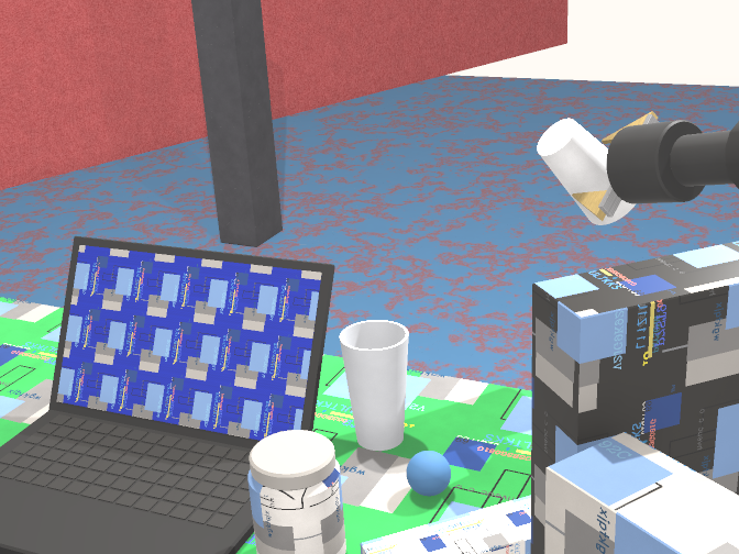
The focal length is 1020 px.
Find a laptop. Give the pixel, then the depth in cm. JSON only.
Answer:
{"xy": [151, 407], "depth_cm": 101.8}

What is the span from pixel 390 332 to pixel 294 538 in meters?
0.257

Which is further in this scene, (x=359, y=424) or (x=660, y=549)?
(x=359, y=424)

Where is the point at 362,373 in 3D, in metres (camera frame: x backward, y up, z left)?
(-0.941, -0.089, 0.007)

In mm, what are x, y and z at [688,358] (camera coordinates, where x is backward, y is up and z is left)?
(-601, -48, -187)

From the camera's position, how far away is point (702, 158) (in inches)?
33.96

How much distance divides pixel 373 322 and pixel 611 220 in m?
0.257

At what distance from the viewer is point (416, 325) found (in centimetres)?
270.3

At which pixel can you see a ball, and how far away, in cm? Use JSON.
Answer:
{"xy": [428, 473], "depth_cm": 88.6}

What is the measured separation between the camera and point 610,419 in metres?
0.597

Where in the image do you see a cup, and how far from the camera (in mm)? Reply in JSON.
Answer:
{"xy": [376, 380], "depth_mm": 942}

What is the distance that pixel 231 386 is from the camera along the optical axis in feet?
3.237

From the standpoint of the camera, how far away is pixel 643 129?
917mm

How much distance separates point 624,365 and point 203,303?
1.716 ft

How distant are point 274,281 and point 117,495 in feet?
0.801

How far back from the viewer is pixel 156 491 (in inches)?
35.96

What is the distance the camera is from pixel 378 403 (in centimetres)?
95.4

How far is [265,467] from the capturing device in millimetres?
780

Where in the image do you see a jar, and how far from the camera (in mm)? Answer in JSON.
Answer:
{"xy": [296, 495], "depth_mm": 775}

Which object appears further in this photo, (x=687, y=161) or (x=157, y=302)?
(x=157, y=302)

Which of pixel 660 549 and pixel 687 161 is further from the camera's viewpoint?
pixel 687 161
